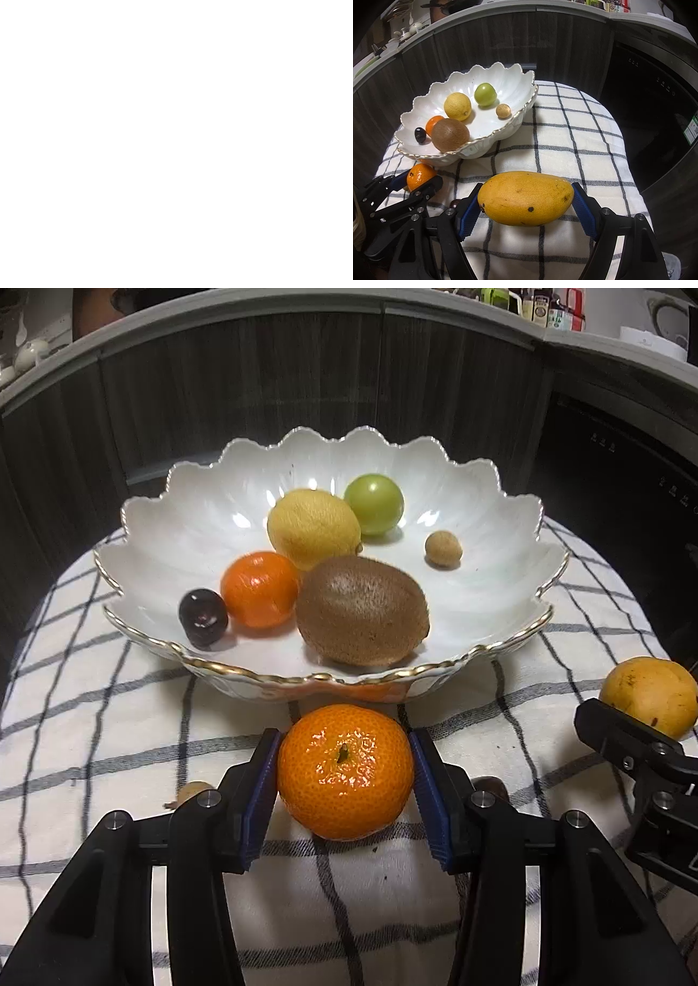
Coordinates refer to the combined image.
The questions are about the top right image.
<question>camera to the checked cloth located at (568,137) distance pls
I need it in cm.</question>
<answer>Around 22 centimeters.</answer>
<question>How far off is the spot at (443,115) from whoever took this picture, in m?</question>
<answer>Around 0.26 meters.</answer>
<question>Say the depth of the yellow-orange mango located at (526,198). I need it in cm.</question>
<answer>Around 8 centimeters.</answer>
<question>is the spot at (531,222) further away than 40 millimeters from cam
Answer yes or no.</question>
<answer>Yes.</answer>
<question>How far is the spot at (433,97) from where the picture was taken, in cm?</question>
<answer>Around 26 centimeters.</answer>
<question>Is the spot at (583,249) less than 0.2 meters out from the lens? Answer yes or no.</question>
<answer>Yes.</answer>
